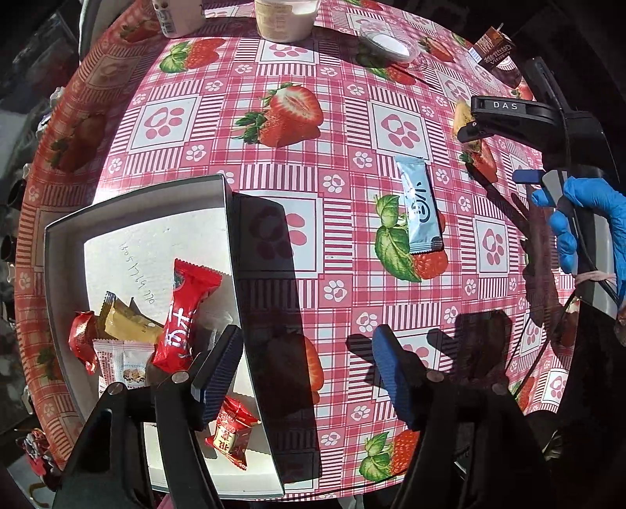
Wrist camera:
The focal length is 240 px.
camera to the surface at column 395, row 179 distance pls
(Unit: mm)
Roughly 214 millimetres from the viewpoint.

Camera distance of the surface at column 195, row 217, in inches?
About 7.2 inches.

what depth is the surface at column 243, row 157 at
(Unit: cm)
Maybe 19.2 centimetres.

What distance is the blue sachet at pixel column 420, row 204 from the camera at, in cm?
20.0 centimetres.

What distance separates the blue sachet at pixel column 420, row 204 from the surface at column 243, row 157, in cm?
roughly 16.5 centimetres

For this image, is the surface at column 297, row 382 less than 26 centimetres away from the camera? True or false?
True.

